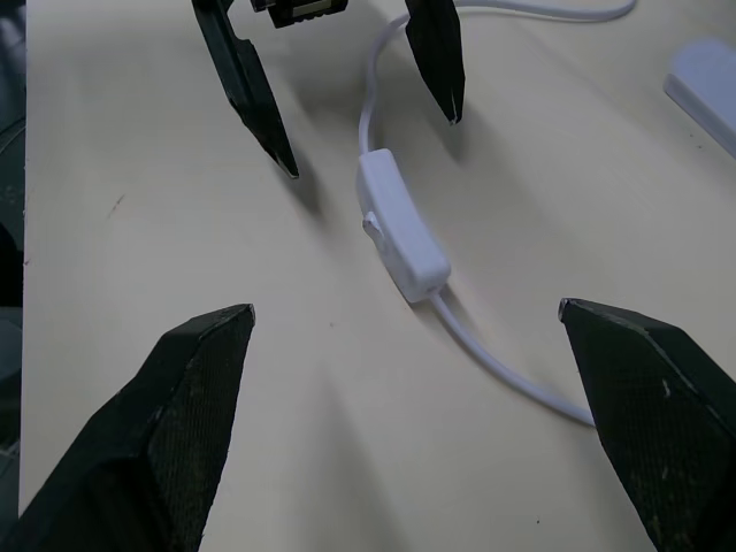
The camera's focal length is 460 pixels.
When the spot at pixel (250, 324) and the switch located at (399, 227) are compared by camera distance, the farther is the switch located at (399, 227).
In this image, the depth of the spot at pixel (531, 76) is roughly 25.6cm.
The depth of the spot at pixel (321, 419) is 16.0cm.
